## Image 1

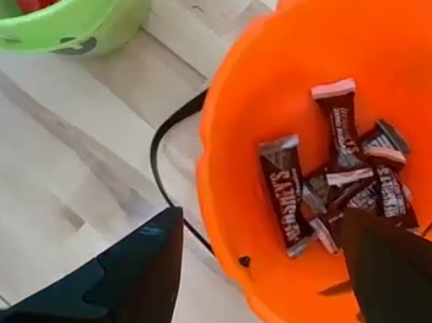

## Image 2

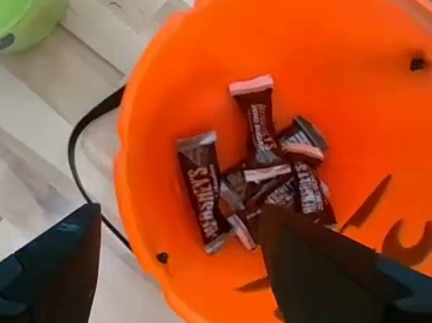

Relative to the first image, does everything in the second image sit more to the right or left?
Left
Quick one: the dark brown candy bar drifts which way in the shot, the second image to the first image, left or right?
Right
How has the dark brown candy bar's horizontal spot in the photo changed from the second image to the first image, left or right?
Right
